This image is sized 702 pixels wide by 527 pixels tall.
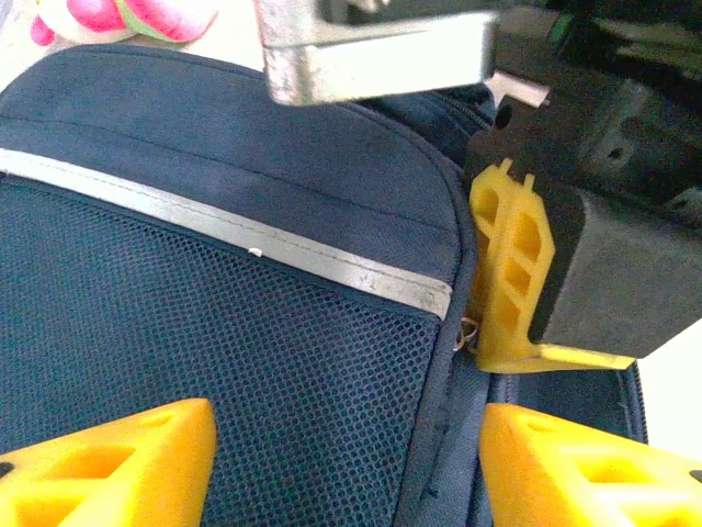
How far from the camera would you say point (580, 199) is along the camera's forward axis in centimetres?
8.4

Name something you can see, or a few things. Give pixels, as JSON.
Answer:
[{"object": "mesh pocket", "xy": [219, 372]}, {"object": "small metal zip ring", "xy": [471, 329]}]

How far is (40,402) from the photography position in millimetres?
130

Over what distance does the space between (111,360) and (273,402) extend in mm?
54

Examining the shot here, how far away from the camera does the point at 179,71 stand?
6.55 inches

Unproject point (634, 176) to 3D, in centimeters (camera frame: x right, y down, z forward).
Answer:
(6.0, -1.9, 8.9)

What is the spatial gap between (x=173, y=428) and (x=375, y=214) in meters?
0.08

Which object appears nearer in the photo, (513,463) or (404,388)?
(513,463)

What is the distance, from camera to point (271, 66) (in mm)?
64

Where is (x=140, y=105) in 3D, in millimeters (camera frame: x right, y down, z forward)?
(-78, -62, 164)

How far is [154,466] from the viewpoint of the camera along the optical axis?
6.7 cm

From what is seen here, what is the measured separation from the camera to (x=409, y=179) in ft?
0.45

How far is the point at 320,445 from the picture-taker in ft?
0.37

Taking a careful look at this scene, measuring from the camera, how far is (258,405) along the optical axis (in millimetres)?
118

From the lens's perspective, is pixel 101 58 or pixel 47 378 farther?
pixel 101 58

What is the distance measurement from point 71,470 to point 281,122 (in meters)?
0.12

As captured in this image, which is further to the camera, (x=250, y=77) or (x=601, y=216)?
(x=250, y=77)

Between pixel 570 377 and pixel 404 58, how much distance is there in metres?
0.14
